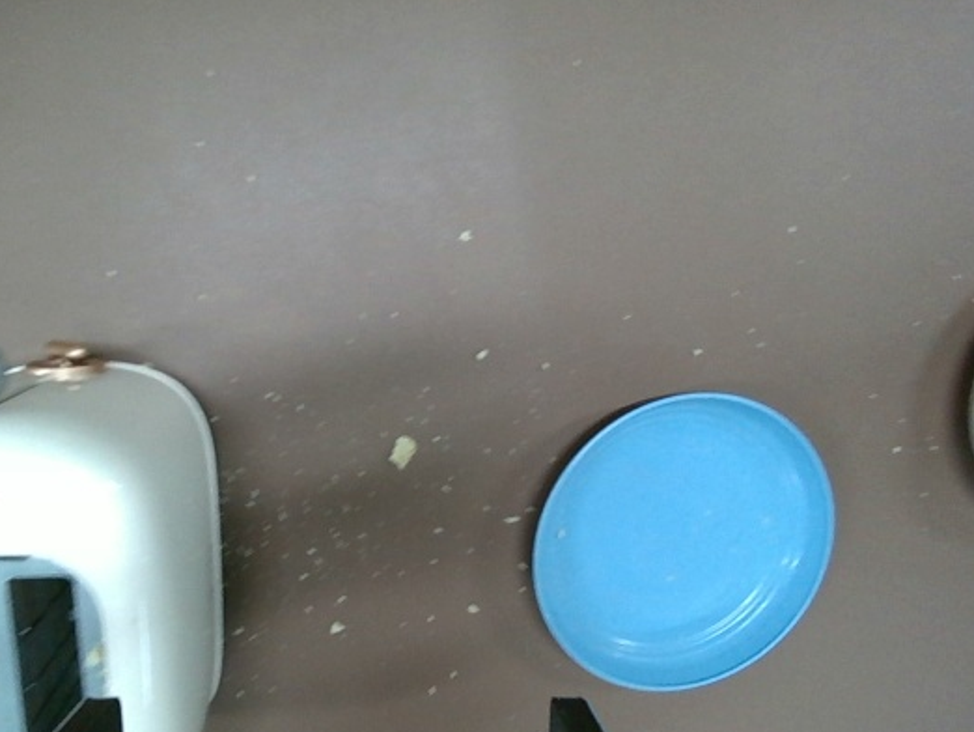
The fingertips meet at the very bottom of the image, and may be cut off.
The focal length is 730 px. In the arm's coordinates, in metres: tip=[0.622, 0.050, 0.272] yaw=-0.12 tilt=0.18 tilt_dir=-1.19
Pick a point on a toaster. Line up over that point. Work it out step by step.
Toaster: pixel (12, 544)
Going straight down, the gripper lands at: (325, 429)
Offset right in the picture ≈ -0.118 m
Offset up in the picture ≈ 0.001 m
Picture right, in the arm's axes = (cos(yaw), sin(yaw)) = (cos(-0.12), sin(-0.12)) = (0.993, -0.120)
Picture up, in the arm's axes = (-sin(yaw), cos(yaw)) = (0.120, 0.993)
Move = offset right × picture right + offset up × picture up = -0.118 × (0.993, -0.120) + 0.001 × (0.120, 0.993) = (-0.117, 0.015) m
Target = tip + move = (0.622, 0.050) + (-0.117, 0.015) = (0.505, 0.065) m
Length of the move = √((-0.117)² + 0.015²) = 0.118 m
Lined up before the move (within 0.02 m)? 0.118 ≥ 0.02, so no
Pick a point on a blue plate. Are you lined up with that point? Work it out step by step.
Blue plate: pixel (687, 525)
Going straight down, the gripper lands at: (325, 429)
Offset right in the picture ≈ 0.232 m
Offset up in the picture ≈ -0.074 m
Picture right, in the arm's axes = (cos(yaw), sin(yaw)) = (cos(-0.12), sin(-0.12)) = (0.993, -0.120)
Picture up, in the arm's axes = (-sin(yaw), cos(yaw)) = (0.120, 0.993)
Move = offset right × picture right + offset up × picture up = 0.232 × (0.993, -0.120) + (-0.074) × (0.120, 0.993) = (0.221, -0.101) m
Target = tip + move = (0.622, 0.050) + (0.221, -0.101) = (0.843, -0.051) m
Length of the move = √(0.221² + (-0.101)²) = 0.243 m
Lined up (within 0.02 m)? 0.243 ≥ 0.02, so no
